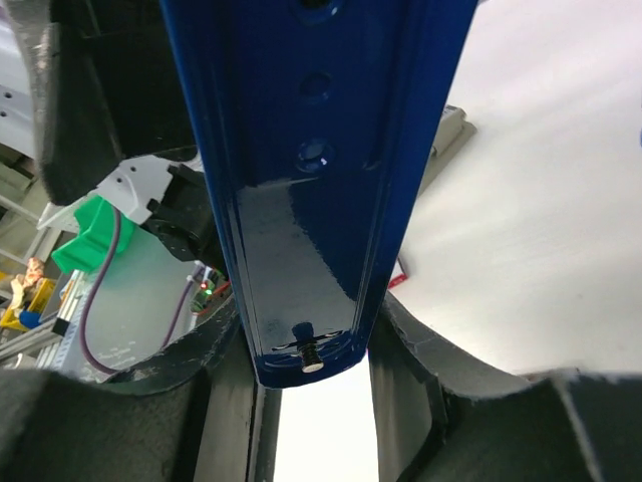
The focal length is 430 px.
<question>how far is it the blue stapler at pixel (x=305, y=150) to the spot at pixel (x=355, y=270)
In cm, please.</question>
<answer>3.5 cm</answer>
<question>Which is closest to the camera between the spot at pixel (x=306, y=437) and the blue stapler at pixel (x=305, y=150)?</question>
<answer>The blue stapler at pixel (x=305, y=150)</answer>
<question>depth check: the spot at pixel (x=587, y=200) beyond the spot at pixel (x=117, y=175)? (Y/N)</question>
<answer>N</answer>
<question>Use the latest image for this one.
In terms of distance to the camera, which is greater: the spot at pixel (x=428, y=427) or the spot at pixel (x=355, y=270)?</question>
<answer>The spot at pixel (x=355, y=270)</answer>
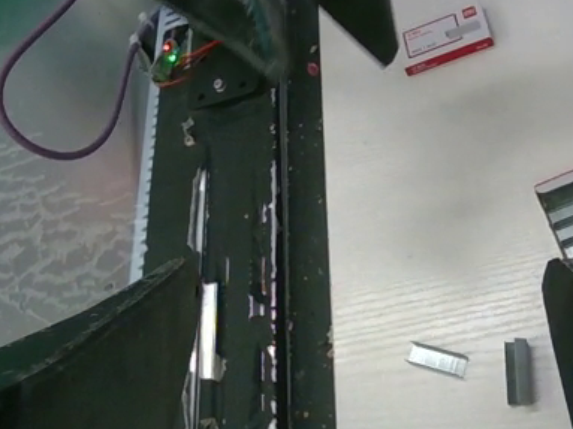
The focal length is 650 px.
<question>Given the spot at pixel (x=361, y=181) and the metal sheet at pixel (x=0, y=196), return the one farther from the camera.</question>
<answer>The metal sheet at pixel (x=0, y=196)</answer>
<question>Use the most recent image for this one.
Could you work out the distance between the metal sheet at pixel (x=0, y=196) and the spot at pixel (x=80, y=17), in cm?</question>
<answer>20.5 cm</answer>
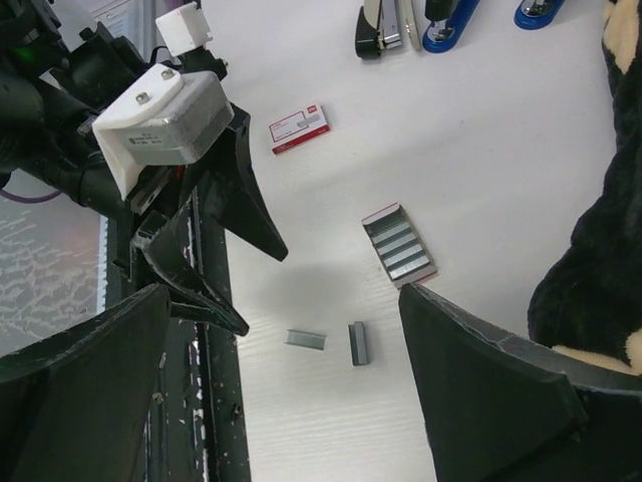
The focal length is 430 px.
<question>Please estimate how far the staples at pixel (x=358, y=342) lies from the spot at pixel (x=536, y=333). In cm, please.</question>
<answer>13.9 cm</answer>
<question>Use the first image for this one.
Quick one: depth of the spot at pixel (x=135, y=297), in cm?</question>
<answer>70.2 cm</answer>
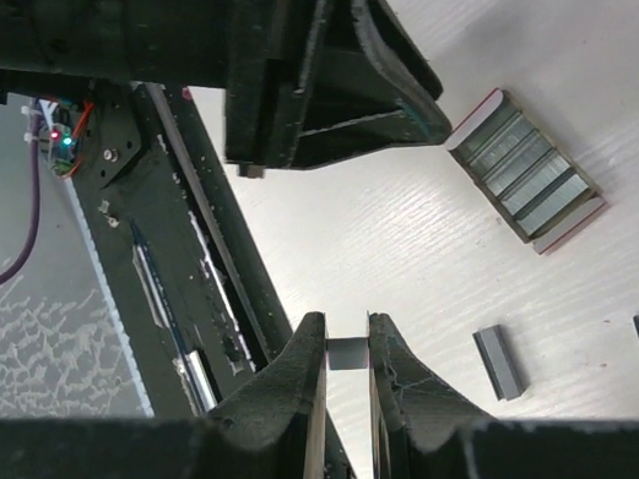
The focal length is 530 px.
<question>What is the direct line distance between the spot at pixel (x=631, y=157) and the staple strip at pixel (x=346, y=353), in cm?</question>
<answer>17.6 cm</answer>
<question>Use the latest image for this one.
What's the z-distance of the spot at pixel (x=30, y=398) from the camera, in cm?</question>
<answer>52.9 cm</answer>
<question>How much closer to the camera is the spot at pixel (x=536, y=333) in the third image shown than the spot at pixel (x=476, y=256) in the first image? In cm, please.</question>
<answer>6.4 cm</answer>
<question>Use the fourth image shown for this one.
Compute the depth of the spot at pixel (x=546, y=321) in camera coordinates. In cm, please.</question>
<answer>25.2 cm</answer>
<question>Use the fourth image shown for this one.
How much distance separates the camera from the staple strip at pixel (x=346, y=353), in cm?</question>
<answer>13.8 cm</answer>
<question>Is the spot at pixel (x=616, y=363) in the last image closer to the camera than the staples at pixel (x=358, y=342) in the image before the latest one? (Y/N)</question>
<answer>Y</answer>
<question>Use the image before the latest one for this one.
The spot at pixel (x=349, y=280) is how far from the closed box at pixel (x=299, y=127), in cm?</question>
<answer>18.5 cm</answer>
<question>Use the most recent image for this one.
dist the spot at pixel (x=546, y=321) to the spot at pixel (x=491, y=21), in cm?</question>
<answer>15.4 cm</answer>
